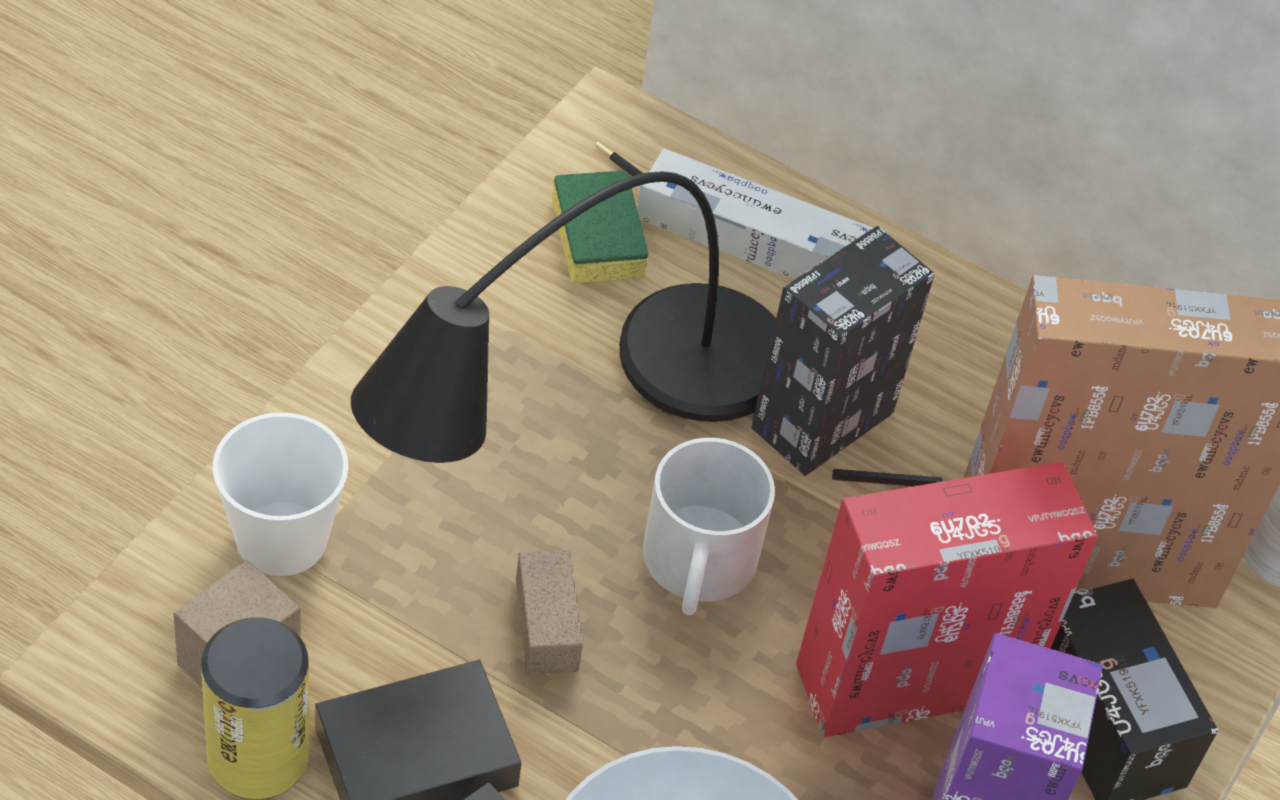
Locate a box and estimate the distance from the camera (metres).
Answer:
[746,217], 1.934 metres

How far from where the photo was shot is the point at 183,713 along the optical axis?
65.16 inches

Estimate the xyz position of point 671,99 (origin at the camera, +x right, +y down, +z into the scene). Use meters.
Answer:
(0.028, -0.269, 2.230)

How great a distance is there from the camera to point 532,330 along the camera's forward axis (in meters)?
1.89

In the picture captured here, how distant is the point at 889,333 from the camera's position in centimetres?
176.5

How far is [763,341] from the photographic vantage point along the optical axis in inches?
74.17

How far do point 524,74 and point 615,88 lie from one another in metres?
1.36

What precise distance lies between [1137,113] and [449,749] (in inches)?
29.76

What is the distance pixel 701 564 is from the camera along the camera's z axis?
168.6cm

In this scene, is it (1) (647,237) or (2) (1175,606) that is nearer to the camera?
(2) (1175,606)

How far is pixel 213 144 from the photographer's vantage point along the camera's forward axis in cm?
325.9

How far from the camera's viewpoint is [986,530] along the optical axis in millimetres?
1571

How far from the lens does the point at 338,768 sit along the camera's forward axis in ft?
5.26

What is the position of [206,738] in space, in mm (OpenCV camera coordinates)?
(-278, 217, 1599)

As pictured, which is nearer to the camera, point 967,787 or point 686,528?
point 967,787

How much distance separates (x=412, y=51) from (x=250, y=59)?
0.719 feet

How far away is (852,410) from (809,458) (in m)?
0.05

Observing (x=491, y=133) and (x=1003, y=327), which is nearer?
(x=1003, y=327)
